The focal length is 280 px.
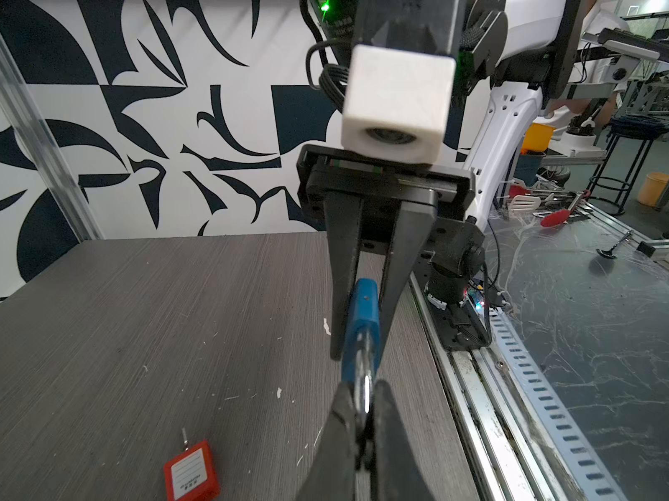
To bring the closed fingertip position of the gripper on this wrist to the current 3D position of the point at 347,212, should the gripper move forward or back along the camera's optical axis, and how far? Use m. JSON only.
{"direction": "forward", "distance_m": 0.049}

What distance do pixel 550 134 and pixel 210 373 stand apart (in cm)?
100.4

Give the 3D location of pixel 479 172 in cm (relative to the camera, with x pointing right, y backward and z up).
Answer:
(20.8, -37.7, 10.4)

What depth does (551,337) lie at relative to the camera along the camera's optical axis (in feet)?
1.30

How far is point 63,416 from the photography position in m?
0.37

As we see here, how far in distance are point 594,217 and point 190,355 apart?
0.95 m

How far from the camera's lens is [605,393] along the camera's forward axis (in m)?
0.33

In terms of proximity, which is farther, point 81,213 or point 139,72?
point 81,213

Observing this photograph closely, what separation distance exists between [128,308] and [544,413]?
0.63m

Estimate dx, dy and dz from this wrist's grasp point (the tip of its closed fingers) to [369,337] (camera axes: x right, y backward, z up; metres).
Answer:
(0.005, -0.009, 0.017)

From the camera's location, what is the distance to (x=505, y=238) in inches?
24.01

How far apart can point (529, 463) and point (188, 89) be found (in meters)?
0.78

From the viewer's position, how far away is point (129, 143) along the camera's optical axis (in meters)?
0.64

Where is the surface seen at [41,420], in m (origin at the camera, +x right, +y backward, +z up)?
(-0.336, -0.368, -0.183)

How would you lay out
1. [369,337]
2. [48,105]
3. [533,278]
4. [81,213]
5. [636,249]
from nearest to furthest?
[369,337] → [533,278] → [636,249] → [48,105] → [81,213]

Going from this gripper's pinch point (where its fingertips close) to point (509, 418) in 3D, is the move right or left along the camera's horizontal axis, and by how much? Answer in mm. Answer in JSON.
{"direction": "right", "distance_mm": 197}

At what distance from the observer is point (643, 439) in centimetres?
28.5

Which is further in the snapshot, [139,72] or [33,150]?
[33,150]

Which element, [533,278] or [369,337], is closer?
[369,337]

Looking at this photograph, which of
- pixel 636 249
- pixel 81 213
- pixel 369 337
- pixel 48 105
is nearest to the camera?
pixel 369 337

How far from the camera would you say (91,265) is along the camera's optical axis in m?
0.62

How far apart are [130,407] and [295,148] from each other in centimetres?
51.2

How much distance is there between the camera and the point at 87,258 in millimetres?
642

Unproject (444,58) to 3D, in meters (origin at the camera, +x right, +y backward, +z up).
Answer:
(0.030, -0.071, 0.048)

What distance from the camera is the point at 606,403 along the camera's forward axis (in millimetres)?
317

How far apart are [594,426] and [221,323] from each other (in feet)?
1.68

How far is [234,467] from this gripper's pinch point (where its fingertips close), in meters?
0.29
